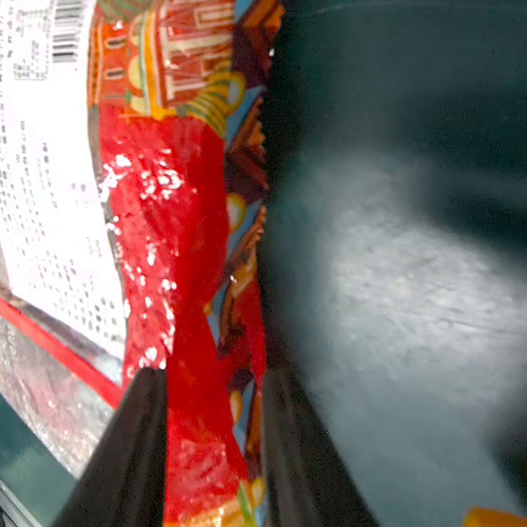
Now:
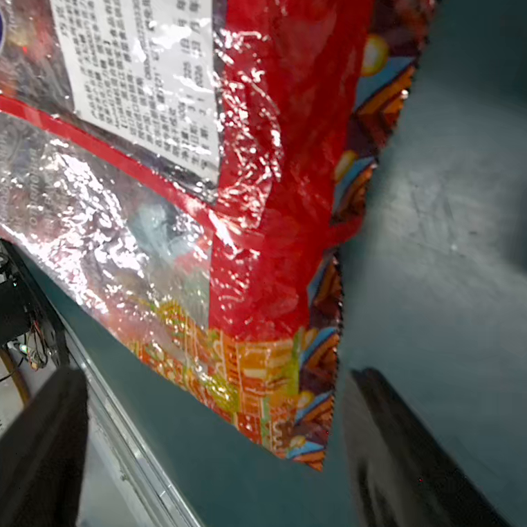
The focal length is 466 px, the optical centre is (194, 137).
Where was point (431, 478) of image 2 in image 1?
on the gripper
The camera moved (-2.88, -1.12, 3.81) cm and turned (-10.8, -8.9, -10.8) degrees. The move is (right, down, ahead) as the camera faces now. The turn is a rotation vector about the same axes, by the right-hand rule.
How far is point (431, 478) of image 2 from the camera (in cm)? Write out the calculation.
Same point in image 1: it moves with the camera, so can't triangulate
Estimated depth ≈ 6.7 cm
